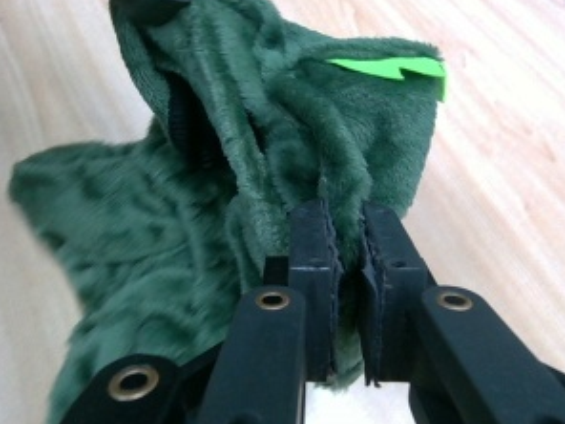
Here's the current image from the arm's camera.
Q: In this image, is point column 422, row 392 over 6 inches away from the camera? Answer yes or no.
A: no
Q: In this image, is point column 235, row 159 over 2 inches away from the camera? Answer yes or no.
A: yes
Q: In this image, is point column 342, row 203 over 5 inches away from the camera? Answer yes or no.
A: no
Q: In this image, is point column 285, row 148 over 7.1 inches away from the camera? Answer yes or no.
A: no
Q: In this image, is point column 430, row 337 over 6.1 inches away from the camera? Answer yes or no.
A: no
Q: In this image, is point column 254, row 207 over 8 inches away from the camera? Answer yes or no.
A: no
